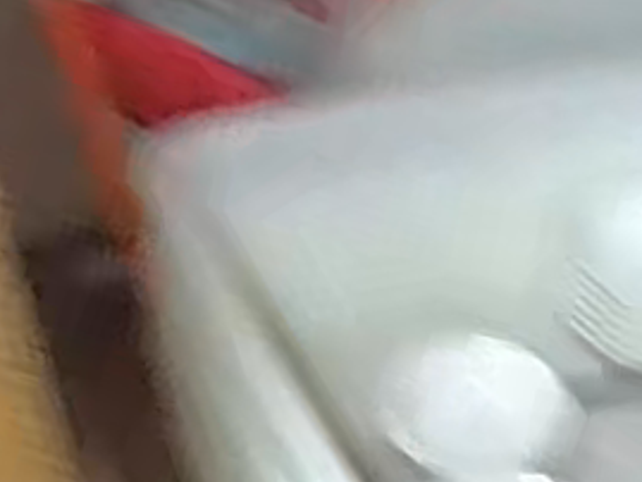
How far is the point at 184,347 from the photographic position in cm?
84.0

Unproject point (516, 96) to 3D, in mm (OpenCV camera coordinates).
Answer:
(139, -102, 1066)

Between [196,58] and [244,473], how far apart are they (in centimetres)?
30.1

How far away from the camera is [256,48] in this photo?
1.012 metres

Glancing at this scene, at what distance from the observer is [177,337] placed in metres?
0.842

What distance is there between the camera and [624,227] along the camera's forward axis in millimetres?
1026

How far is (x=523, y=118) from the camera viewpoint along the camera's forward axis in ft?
3.508

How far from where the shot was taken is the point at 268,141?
1.010 m

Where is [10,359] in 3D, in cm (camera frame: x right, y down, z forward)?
(-11.2, 4.3, 54.3)

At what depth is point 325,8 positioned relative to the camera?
1.024 m

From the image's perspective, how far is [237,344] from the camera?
813mm

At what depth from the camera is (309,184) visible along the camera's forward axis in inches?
40.29

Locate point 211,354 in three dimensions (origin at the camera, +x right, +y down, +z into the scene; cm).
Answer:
(-6.0, 6.3, 82.3)
